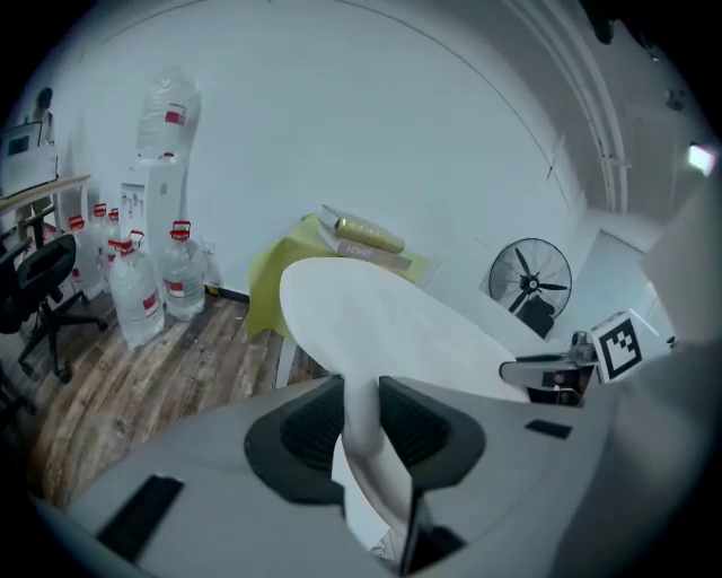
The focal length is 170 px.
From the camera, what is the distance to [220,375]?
2.255 ft

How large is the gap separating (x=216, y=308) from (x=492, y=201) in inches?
86.89

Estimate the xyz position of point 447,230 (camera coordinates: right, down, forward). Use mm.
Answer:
(618, -429, 1114)

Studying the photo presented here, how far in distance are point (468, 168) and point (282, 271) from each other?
1.306 metres

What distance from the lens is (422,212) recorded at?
1.028 m

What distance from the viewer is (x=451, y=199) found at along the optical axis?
0.998 meters

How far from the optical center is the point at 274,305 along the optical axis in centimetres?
47.2

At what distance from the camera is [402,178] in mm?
904

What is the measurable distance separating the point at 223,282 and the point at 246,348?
0.548 m

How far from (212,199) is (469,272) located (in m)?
1.981

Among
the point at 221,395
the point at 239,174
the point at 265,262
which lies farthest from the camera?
the point at 239,174

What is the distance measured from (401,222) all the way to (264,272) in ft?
3.014

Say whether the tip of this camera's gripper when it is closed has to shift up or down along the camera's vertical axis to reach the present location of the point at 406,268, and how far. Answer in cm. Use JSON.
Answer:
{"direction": "up", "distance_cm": 12.7}

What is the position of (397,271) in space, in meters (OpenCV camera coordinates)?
(0.110, -0.057, 0.505)

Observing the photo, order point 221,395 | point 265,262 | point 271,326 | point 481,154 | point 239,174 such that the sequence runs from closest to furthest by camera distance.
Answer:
point 265,262 < point 271,326 < point 221,395 < point 239,174 < point 481,154

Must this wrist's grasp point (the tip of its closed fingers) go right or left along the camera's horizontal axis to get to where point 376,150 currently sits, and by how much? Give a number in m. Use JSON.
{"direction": "right", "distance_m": 0.076}

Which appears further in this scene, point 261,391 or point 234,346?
point 234,346

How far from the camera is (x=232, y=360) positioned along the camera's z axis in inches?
30.99

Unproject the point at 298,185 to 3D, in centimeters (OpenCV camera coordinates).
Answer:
(-35.7, -59.5, 84.6)

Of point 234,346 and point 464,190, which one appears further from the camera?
point 464,190

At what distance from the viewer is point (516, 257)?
4.094 ft

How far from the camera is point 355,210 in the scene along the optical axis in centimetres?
97.0

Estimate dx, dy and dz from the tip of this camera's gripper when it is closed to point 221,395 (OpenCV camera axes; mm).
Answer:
(-690, 462, 502)

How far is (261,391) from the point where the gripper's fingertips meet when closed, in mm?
937

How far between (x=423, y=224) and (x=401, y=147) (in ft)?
1.651

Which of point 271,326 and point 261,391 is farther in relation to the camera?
point 261,391

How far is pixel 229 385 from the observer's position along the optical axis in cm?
67.3
